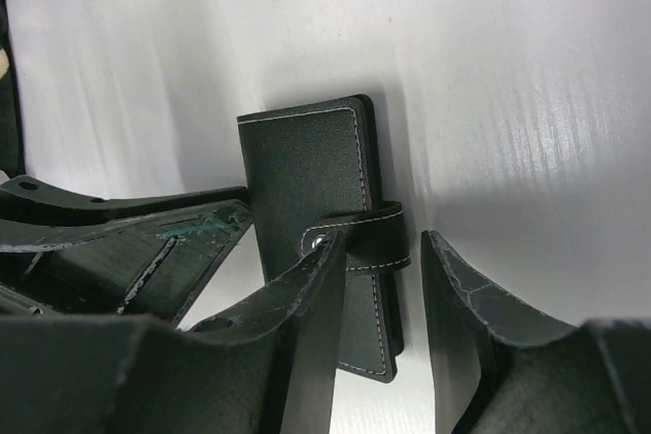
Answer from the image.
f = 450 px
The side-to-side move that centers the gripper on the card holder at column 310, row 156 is 27 mm left.
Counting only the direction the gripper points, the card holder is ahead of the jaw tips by 34 mm.
